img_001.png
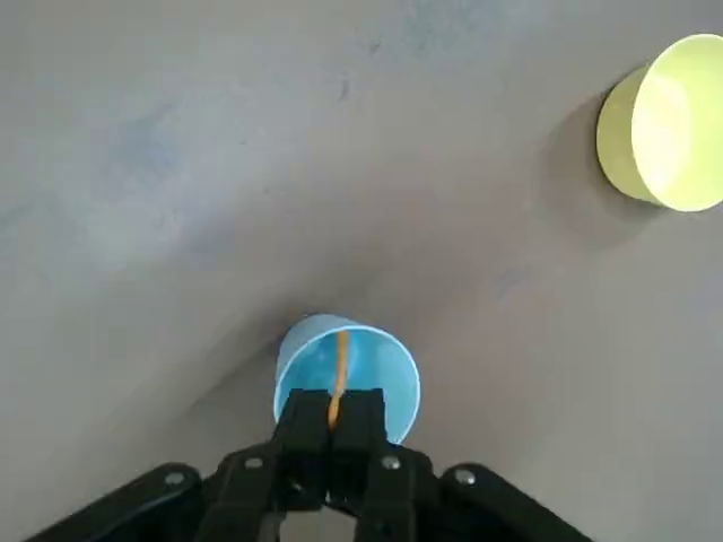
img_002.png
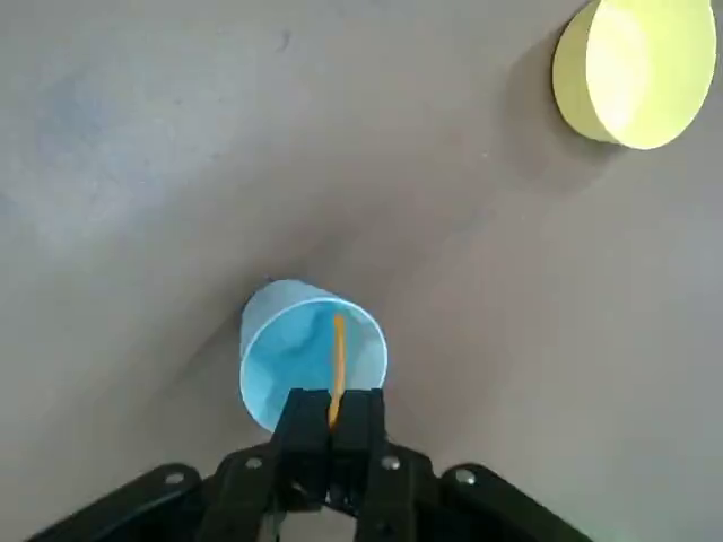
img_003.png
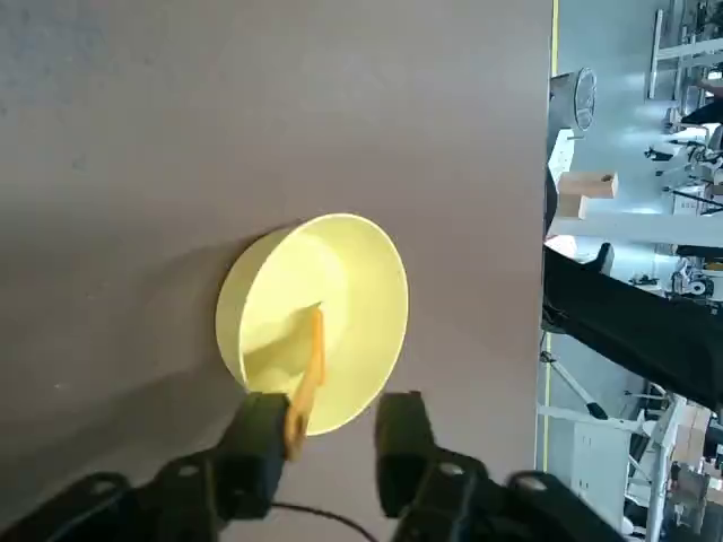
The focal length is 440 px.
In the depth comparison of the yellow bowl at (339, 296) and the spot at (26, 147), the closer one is the spot at (26, 147).
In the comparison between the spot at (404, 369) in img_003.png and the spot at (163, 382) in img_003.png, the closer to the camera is the spot at (163, 382) in img_003.png.
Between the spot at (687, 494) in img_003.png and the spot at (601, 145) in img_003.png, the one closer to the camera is the spot at (687, 494) in img_003.png.
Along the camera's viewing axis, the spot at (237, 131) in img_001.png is 0.263 m out.
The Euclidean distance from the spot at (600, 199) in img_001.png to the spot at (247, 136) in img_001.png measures 0.269 m.
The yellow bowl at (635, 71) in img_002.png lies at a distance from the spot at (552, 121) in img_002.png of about 0.085 m.
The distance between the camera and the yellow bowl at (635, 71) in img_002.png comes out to 0.343 m.
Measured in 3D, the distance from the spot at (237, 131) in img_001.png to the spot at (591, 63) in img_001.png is 0.262 m.
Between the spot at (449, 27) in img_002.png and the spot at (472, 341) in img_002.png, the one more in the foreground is the spot at (449, 27) in img_002.png.
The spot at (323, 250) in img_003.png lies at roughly 0.270 m from the camera.
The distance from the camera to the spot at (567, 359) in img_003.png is 2.791 m.
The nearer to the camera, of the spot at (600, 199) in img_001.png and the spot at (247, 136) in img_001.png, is the spot at (247, 136) in img_001.png.
